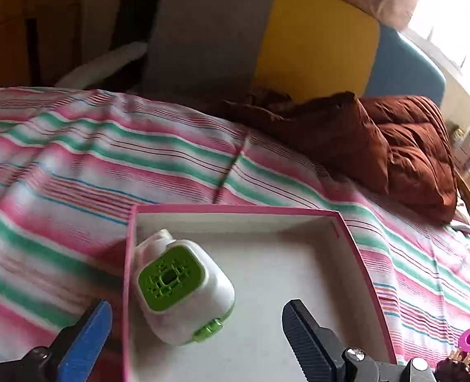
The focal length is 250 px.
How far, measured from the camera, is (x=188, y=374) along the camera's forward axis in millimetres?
122

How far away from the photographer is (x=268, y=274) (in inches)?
7.57

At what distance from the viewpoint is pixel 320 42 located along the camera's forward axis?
0.688 m

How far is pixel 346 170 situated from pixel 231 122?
17.9 cm

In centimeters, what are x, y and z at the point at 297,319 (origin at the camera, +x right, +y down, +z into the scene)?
(2.8, 5.2, 9.3)

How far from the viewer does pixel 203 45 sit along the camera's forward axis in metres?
0.735

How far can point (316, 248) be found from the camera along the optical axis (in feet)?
0.735

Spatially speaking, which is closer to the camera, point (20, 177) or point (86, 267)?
point (86, 267)

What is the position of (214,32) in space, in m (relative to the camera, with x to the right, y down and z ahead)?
(-0.043, -0.528, 0.708)

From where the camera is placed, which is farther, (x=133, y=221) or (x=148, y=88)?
(x=148, y=88)

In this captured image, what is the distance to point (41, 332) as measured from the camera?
0.112 m

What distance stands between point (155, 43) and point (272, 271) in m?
0.846

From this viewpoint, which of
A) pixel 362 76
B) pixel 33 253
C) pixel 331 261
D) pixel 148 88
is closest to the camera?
pixel 33 253

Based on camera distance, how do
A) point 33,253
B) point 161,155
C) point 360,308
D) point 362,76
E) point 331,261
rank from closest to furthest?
point 33,253, point 360,308, point 331,261, point 161,155, point 362,76

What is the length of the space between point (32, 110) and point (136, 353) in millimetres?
396

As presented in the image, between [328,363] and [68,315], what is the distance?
0.530 feet

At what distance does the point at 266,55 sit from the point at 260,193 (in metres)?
0.656

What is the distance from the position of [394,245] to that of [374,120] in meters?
0.352

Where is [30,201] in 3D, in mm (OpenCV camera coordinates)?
(-191, 1, 181)

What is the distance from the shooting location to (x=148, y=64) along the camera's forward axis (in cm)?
77.6

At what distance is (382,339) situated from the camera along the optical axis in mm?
148

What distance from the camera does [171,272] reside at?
4.90 inches

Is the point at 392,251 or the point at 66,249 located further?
the point at 392,251
